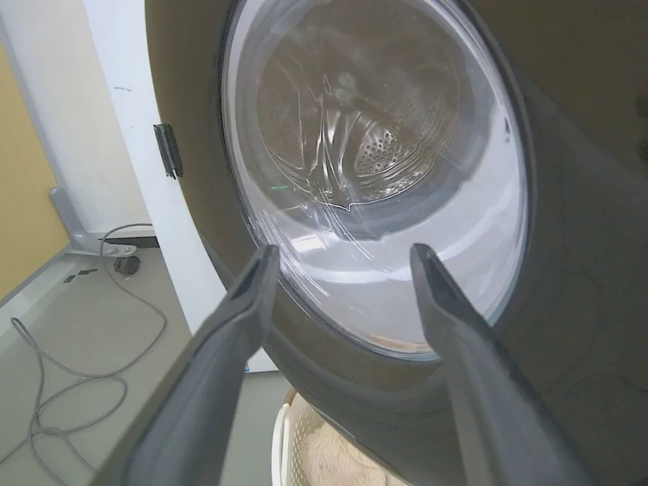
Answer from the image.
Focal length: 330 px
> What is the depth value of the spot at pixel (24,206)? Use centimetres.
Depth: 87.3 cm.
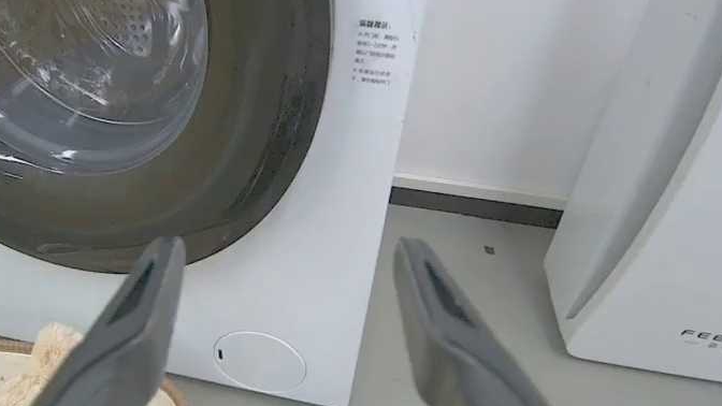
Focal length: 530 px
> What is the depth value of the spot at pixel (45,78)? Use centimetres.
Depth: 47.9 cm.
